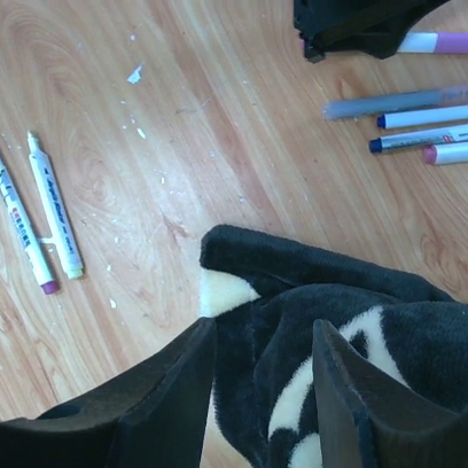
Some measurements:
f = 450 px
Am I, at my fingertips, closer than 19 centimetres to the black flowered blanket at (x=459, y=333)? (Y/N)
Y
